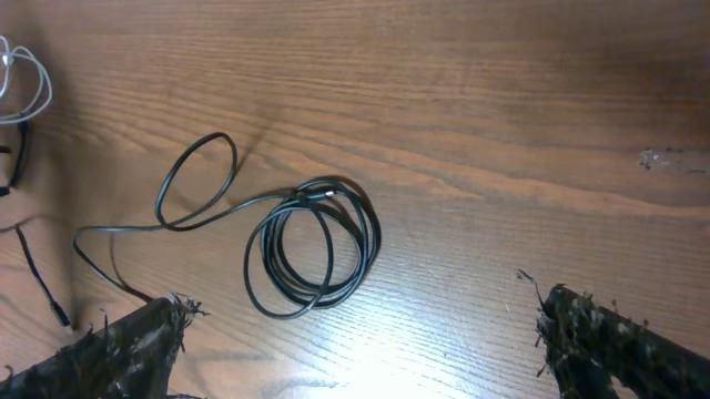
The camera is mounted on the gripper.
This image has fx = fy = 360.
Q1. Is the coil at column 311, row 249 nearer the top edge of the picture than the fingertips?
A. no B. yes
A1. B. yes

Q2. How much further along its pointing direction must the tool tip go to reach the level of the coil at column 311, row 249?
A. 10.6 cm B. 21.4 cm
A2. B. 21.4 cm

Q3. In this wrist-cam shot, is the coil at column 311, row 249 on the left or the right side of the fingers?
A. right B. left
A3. B. left

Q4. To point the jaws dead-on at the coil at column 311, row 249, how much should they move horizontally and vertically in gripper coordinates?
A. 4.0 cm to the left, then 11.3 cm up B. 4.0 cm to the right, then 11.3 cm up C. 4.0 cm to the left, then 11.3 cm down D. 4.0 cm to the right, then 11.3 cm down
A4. C. 4.0 cm to the left, then 11.3 cm down

